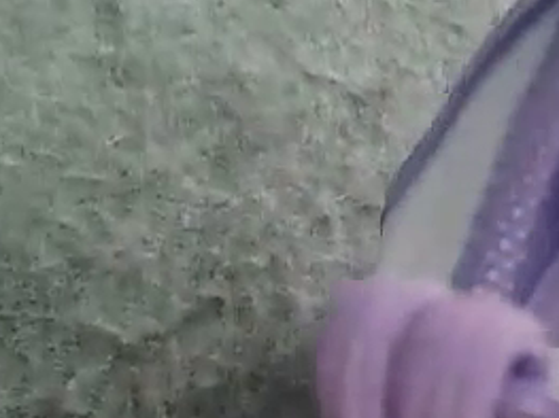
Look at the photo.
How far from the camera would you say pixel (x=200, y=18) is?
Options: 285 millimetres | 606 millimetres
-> 285 millimetres
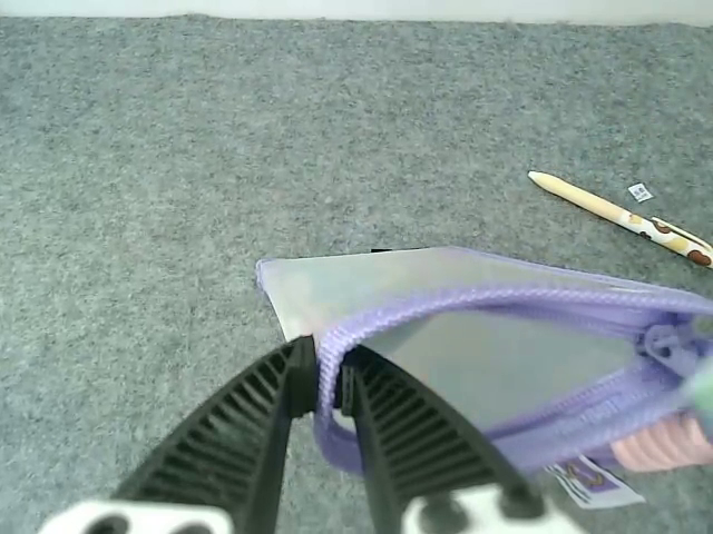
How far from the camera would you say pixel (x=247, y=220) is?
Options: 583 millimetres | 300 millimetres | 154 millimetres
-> 300 millimetres
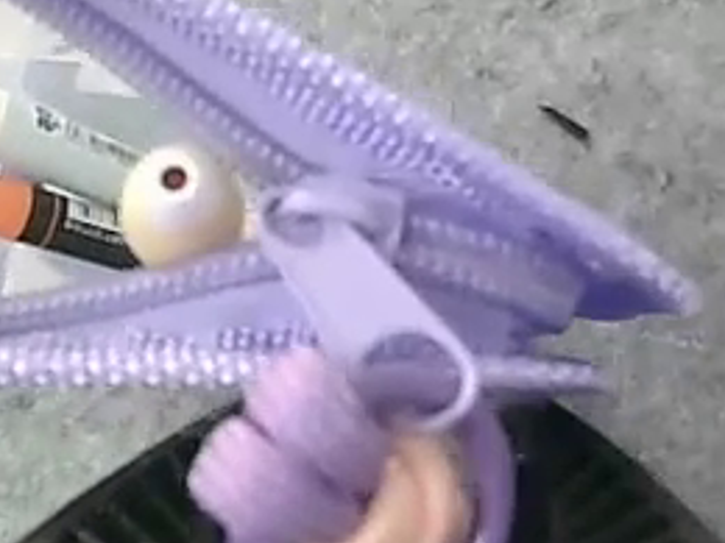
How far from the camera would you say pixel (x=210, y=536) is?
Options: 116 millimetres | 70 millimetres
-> 116 millimetres
